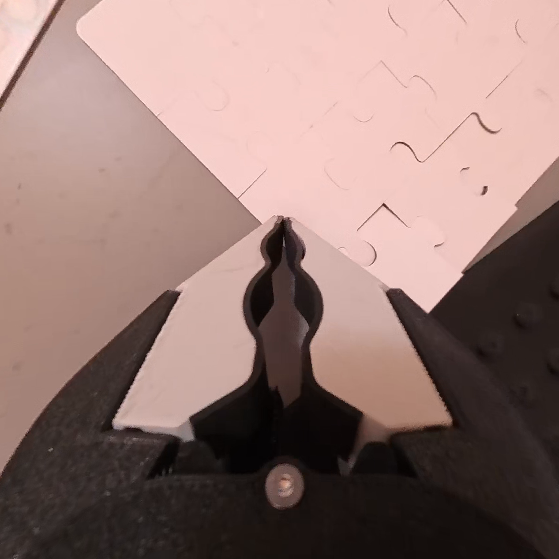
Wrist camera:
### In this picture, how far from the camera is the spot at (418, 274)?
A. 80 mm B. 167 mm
B.

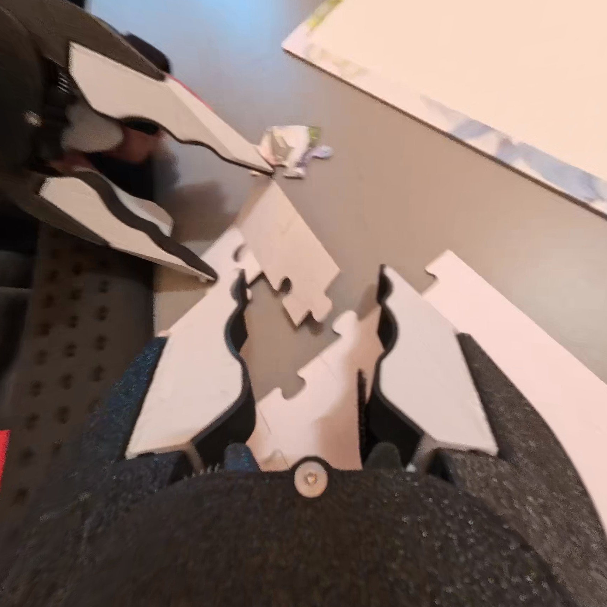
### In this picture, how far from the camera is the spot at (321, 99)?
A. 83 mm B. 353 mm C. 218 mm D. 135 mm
C.

